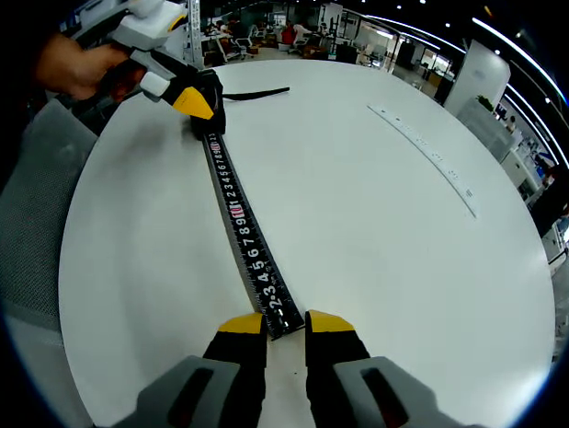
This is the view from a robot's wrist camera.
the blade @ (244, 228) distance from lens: 15 cm.
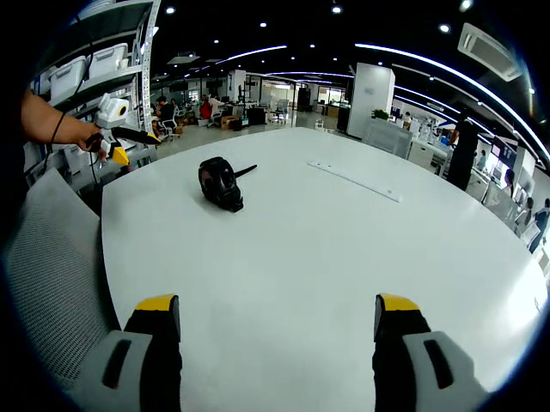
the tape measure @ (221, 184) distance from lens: 30 cm.
